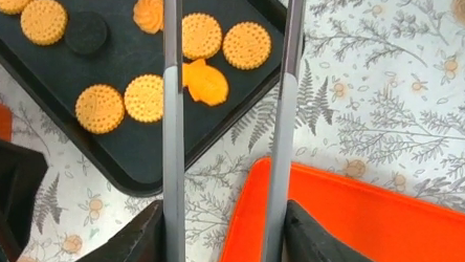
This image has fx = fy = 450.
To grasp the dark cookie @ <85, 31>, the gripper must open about 1.7 in.
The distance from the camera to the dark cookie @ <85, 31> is 18.2 in.
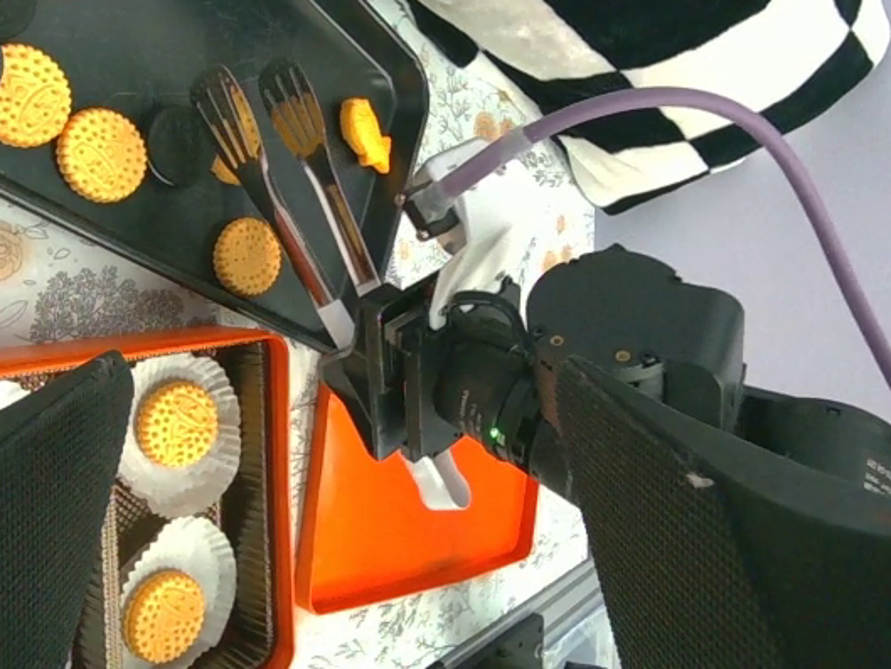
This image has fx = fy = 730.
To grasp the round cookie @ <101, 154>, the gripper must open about 1.8 in.
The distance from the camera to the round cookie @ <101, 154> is 14.7 in.
